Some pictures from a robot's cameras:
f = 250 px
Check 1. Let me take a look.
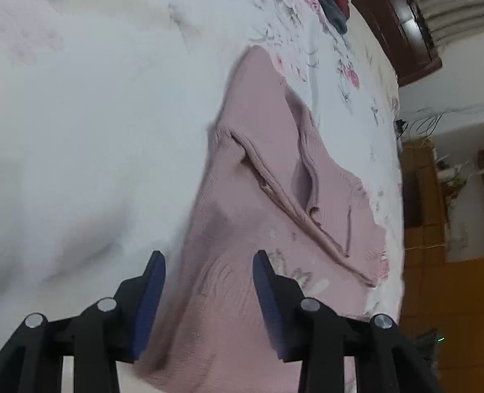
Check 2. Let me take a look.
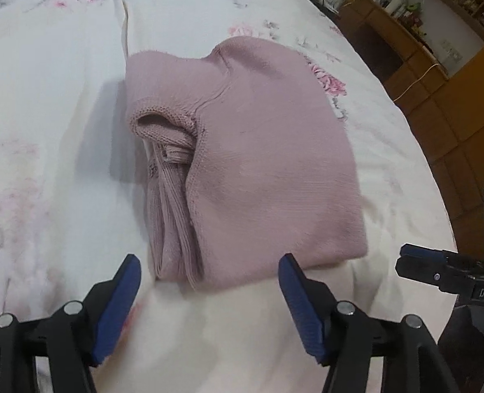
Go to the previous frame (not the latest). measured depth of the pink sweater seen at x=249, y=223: 234 millimetres.
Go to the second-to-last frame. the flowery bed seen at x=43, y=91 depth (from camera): 107 millimetres.
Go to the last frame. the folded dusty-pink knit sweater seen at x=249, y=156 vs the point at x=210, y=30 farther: The point at x=210, y=30.
